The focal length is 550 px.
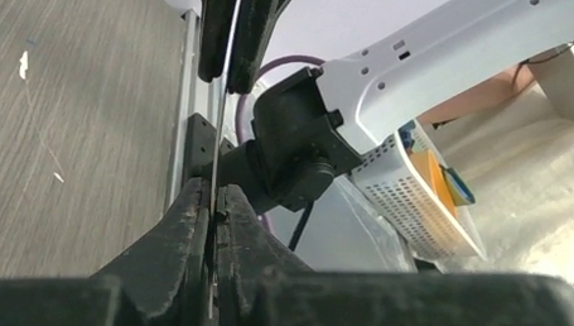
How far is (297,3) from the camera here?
697 millimetres

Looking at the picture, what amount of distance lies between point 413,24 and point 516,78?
2.855ft

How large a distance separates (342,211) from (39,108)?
0.51m

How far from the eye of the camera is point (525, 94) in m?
1.19

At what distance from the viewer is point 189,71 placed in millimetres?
606

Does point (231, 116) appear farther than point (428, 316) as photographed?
Yes

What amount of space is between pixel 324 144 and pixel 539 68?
0.89 m

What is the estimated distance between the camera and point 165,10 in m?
0.63

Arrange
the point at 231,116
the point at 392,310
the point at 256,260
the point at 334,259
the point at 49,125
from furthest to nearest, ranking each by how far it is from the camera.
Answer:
the point at 334,259 > the point at 231,116 > the point at 49,125 > the point at 256,260 > the point at 392,310

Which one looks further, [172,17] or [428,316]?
[172,17]

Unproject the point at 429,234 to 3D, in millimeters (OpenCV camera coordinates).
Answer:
(238, 119, 975)

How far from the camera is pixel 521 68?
3.852ft

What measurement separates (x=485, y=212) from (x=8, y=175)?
932 millimetres

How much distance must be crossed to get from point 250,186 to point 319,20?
354 mm

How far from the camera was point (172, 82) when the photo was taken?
21.76 inches

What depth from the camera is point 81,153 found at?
37.9cm

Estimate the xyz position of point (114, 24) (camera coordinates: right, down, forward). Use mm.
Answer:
(-169, -135, 509)

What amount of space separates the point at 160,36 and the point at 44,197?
0.30 m

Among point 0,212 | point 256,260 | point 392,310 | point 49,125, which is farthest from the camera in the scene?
point 49,125

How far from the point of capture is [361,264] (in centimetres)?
75.8

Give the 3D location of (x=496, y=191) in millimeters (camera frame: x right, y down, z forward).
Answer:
(387, 50, 1079)

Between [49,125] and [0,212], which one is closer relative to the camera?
[0,212]

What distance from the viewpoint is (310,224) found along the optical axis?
2.194 feet
